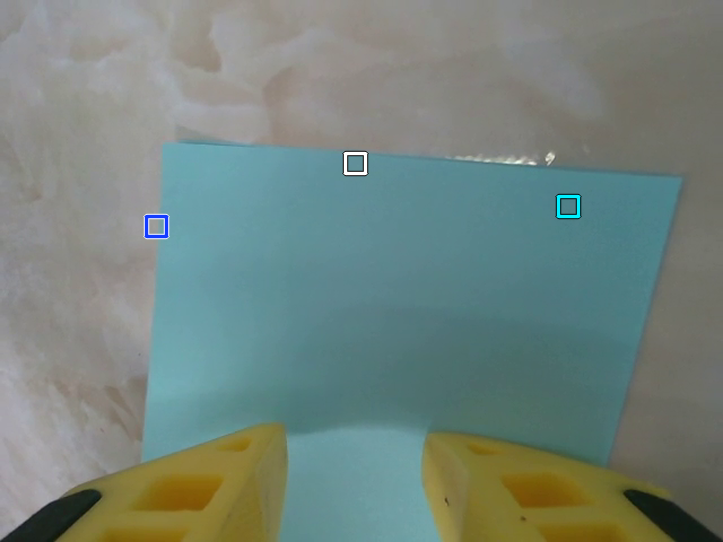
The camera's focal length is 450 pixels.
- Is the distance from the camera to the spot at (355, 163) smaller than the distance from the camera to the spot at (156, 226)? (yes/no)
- yes
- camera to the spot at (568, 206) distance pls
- 6.6 cm
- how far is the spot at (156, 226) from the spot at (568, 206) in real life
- 9.5 cm
